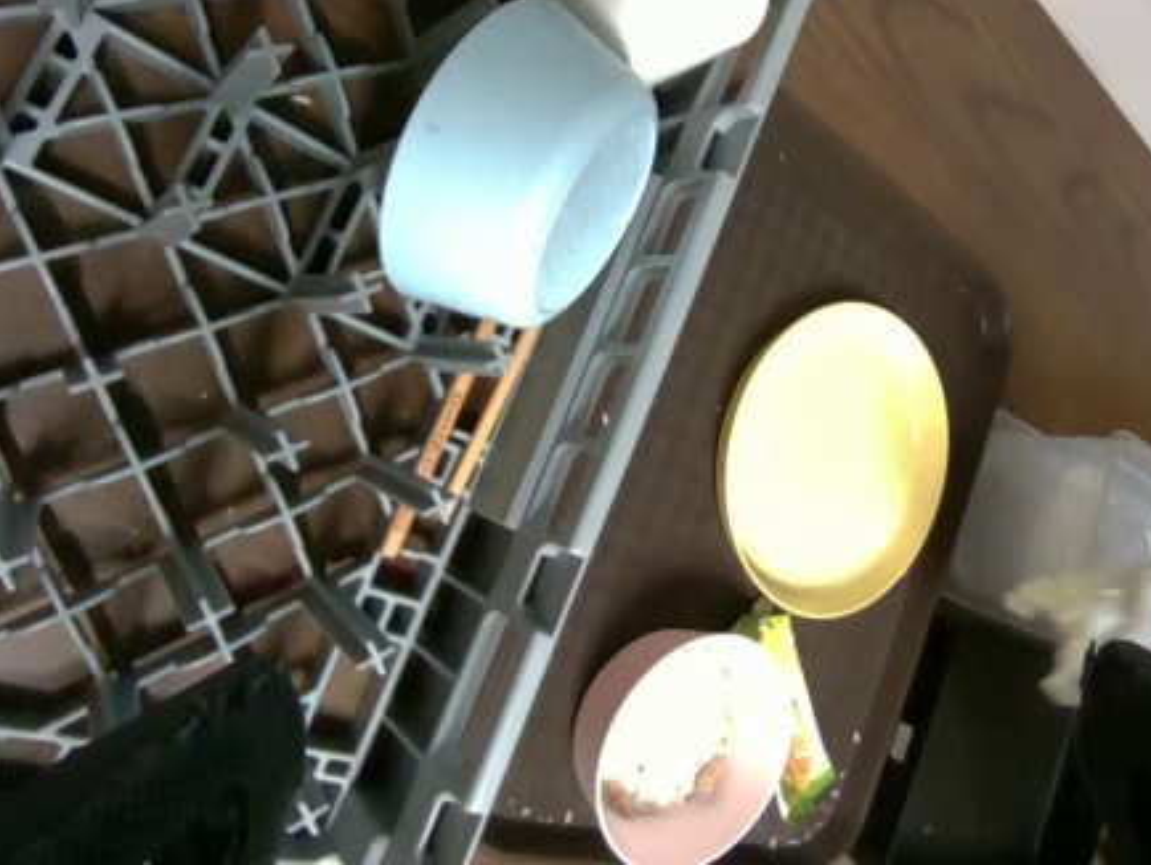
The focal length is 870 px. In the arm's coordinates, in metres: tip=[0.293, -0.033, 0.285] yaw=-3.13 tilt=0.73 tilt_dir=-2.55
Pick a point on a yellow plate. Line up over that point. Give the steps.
Yellow plate: at (836, 431)
Where the gripper would land: (222, 427)
Error right in the image ≈ 0.331 m
Error up in the image ≈ -0.024 m
Image right, in the arm's axes = (cos(yaw), sin(yaw)) = (cos(-3.13), sin(-3.13)) = (-1.000, -0.012)
Image up, in the arm's axes = (-sin(yaw), cos(yaw)) = (0.012, -1.000)
Move = error right × image right + error up × image up = 0.331 × (-1.000, -0.012) + (-0.024) × (0.012, -1.000) = (-0.331, 0.020) m
Target = tip + move = (0.293, -0.033) + (-0.331, 0.020) = (-0.038, -0.013) m
Distance to move = √((-0.331)² + 0.020²) = 0.332 m
Already lined up (within 0.02 m)? 0.332 ≥ 0.02, so no
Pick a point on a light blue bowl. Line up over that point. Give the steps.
Light blue bowl: at (518, 176)
Where the gripper would land: (222, 427)
Error right in the image ≈ 0.066 m
Error up in the image ≈ 0.084 m
Image right, in the arm's axes = (cos(yaw), sin(yaw)) = (cos(-3.13), sin(-3.13)) = (-1.000, -0.012)
Image up, in the arm's axes = (-sin(yaw), cos(yaw)) = (0.012, -1.000)
Move = error right × image right + error up × image up = 0.066 × (-1.000, -0.012) + 0.084 × (0.012, -1.000) = (-0.065, -0.085) m
Target = tip + move = (0.293, -0.033) + (-0.065, -0.085) = (0.228, -0.118) m
Distance to move = √((-0.065)² + (-0.085)²) = 0.107 m
Already lined up (within 0.02 m)? 0.107 ≥ 0.02, so no
